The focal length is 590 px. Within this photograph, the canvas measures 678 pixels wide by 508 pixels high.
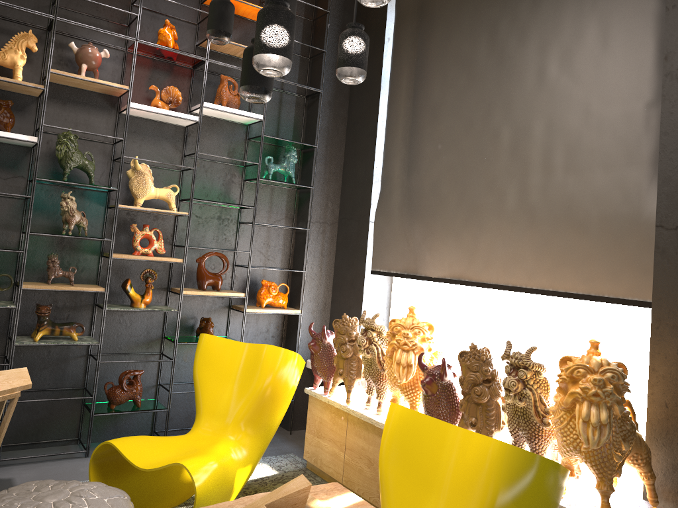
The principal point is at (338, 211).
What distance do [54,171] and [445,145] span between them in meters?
2.61

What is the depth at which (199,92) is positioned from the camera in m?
4.46

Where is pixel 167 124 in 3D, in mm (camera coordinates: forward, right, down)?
(4321, -1263, -642)

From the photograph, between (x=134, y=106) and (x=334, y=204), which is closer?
(x=134, y=106)

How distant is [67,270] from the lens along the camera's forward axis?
12.9ft

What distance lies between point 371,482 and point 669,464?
1.54m

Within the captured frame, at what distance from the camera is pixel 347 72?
2158cm

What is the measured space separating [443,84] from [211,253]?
205 centimetres

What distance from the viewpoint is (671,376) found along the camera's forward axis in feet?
7.86

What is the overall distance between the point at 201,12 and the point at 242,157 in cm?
114

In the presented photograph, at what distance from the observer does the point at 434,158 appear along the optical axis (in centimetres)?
402

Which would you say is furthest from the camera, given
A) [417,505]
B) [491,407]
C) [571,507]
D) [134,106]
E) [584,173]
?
[134,106]

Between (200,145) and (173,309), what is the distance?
1248 mm

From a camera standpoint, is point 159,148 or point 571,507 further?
point 159,148

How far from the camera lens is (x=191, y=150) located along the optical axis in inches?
174

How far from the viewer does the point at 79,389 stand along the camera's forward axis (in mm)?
3954

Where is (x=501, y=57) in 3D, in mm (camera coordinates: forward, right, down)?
(3652, 1014, -960)

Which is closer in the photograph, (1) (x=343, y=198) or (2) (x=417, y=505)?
(2) (x=417, y=505)

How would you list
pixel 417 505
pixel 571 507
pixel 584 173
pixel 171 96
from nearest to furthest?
pixel 417 505, pixel 571 507, pixel 584 173, pixel 171 96

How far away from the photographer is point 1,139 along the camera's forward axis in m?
3.58

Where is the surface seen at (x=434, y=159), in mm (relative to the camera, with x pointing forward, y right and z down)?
(4021, 652, -361)

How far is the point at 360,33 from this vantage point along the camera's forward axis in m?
2.30

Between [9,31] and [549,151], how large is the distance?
11.2 feet
